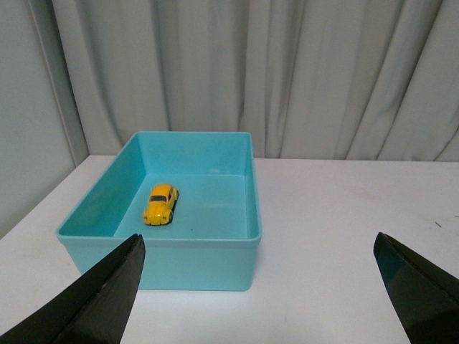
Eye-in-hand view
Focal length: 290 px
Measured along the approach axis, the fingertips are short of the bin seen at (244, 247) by 6.1 inches.
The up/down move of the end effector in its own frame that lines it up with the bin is 6.1 inches down.
